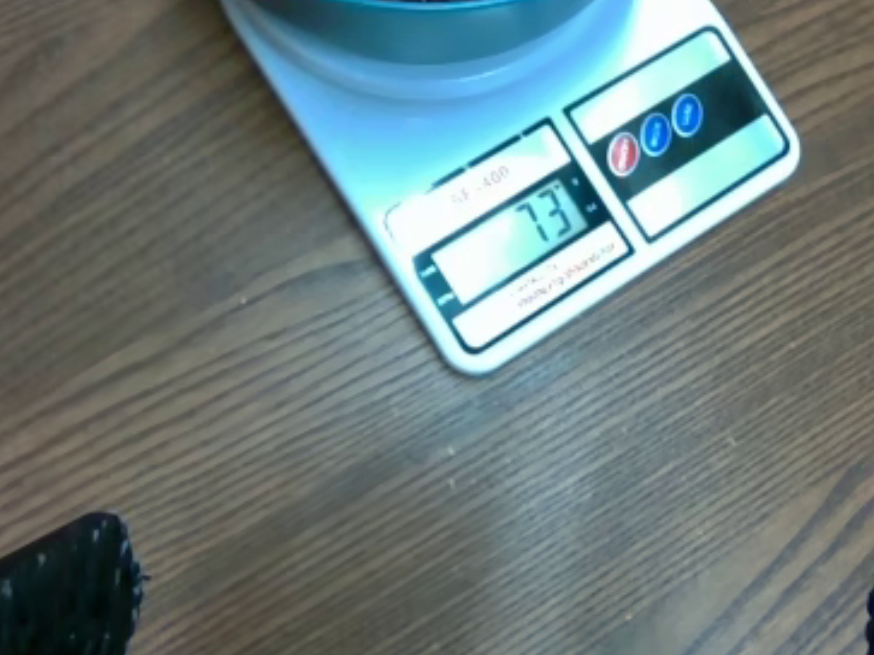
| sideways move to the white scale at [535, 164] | 0.5 cm right |
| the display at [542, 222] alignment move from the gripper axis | 0.7 cm right, 2.6 cm down |
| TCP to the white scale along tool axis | 18.8 cm |
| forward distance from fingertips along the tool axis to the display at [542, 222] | 17.7 cm |
